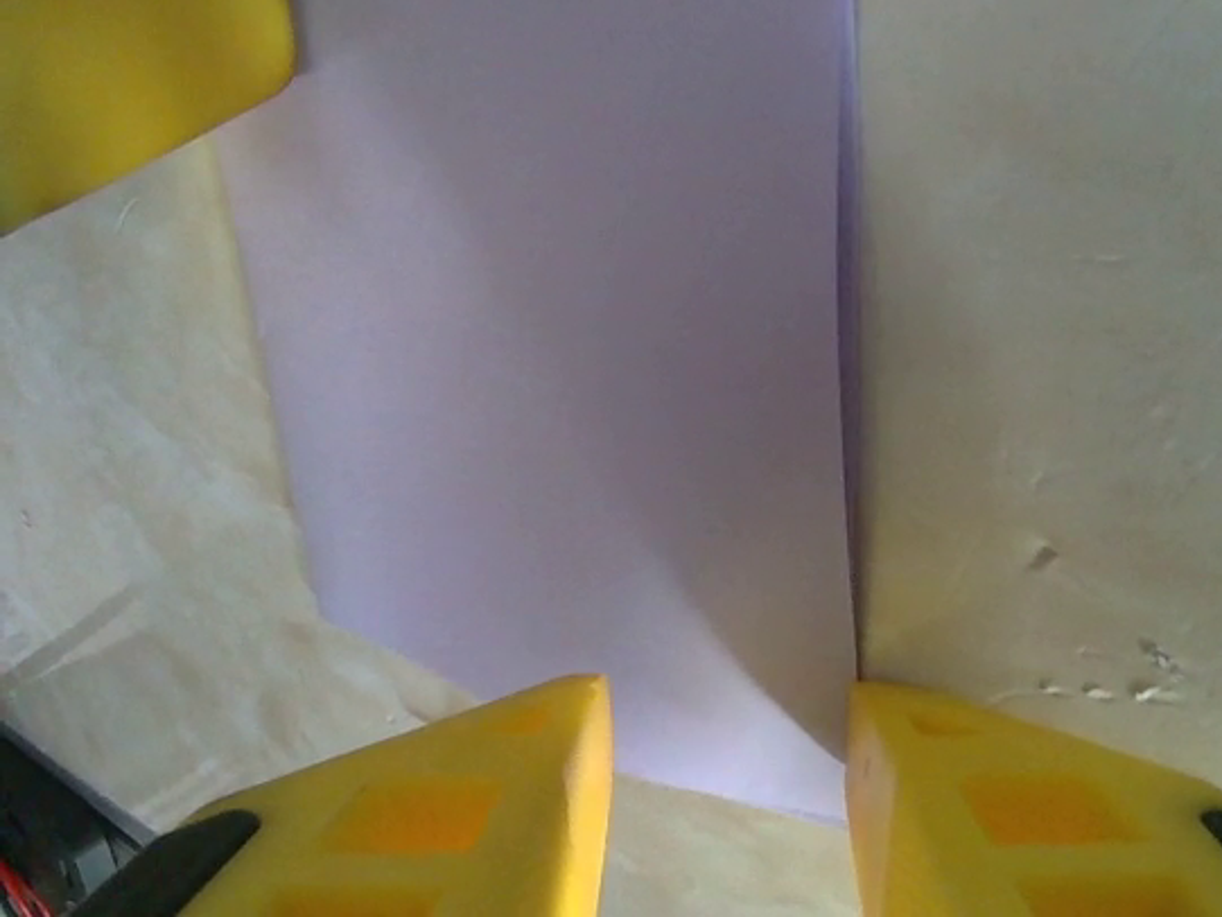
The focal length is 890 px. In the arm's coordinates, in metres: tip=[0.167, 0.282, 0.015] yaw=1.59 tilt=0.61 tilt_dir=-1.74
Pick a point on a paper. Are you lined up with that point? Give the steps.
Paper: pixel (534, 199)
Where the gripper would land if lowered straight down: (762, 685)
Offset right in the image ≈ -0.029 m
Offset up in the image ≈ 0.052 m
Image right, in the arm's axes = (cos(yaw), sin(yaw)) = (cos(1.59), sin(1.59)) = (-0.019, 1.000)
Image up, in the arm's axes = (-sin(yaw), cos(yaw)) = (-1.000, -0.019)
Move = offset right × image right + offset up × image up = -0.029 × (-0.019, 1.000) + 0.052 × (-1.000, -0.019) = (-0.051, -0.030) m
Goal = tip + move = (0.167, 0.282) + (-0.051, -0.030) = (0.116, 0.252) m
Distance to move = √((-0.051)² + (-0.030)²) = 0.059 m
Lined up (within 0.02 m)? 0.059 ≥ 0.02, so no
